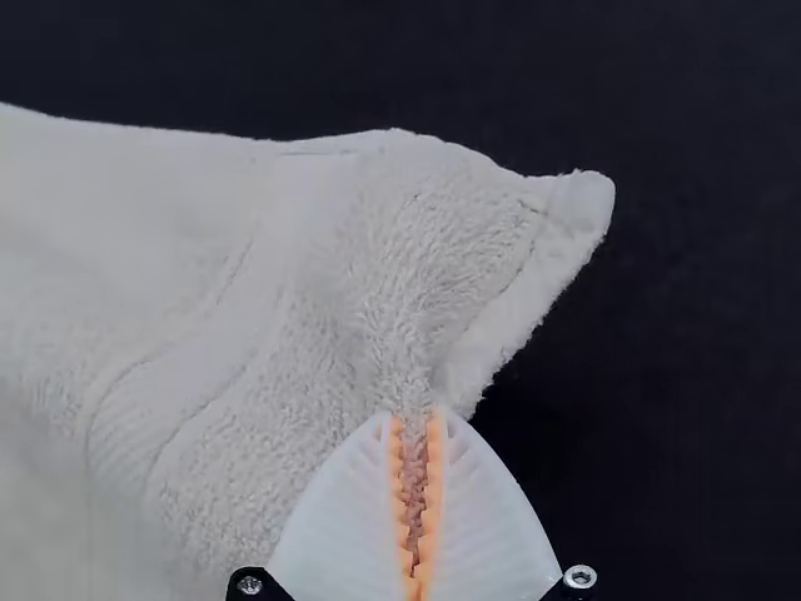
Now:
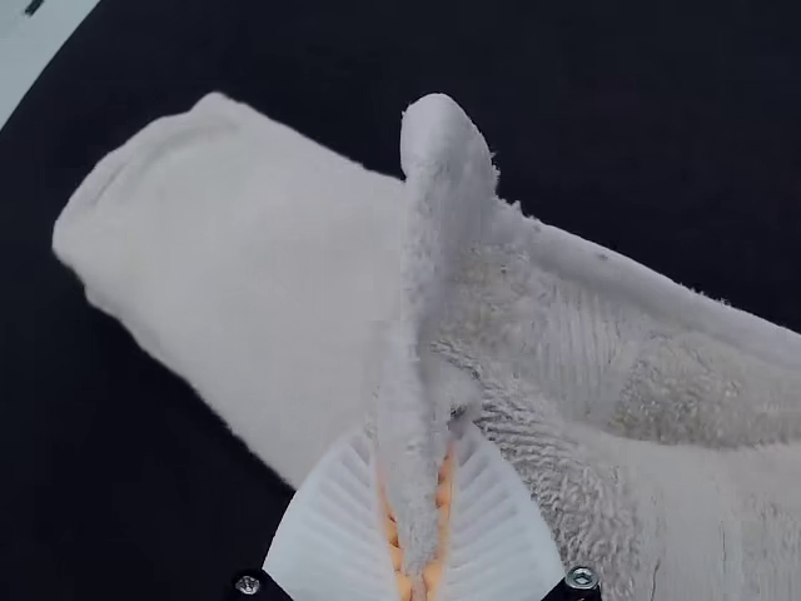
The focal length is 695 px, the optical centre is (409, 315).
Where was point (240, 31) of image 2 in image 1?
out of view
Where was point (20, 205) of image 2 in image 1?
out of view
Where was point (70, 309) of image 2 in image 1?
out of view
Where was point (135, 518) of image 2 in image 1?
out of view
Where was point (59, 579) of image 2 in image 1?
out of view
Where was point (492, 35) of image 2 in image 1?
out of view
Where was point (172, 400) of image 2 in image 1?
out of view
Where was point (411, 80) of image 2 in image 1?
out of view
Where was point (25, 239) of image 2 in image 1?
out of view
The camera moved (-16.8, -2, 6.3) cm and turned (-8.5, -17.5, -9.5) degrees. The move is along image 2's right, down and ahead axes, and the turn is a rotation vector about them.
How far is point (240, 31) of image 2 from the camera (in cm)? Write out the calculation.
In image 1: out of view, so can't triangulate
Depth ≈ 33.4 cm
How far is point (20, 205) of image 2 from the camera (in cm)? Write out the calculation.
In image 1: out of view, so can't triangulate
Depth ≈ 36.5 cm
